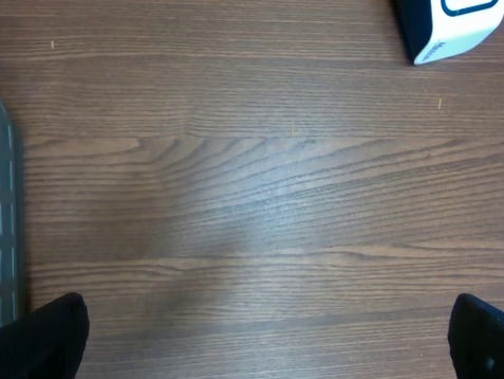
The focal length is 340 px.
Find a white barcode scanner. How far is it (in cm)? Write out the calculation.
Position in the image: (446, 25)
Edges: (403, 32), (491, 32)
Span in the image = 491 - 403 = 88 px
Physical span: about 9.2 cm
Distance = focal length * physical span / span in the image = 340 * 9.2 / 88 = 35.5 cm
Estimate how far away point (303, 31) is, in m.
0.388
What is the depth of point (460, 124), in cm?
41.0
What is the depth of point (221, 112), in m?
0.366
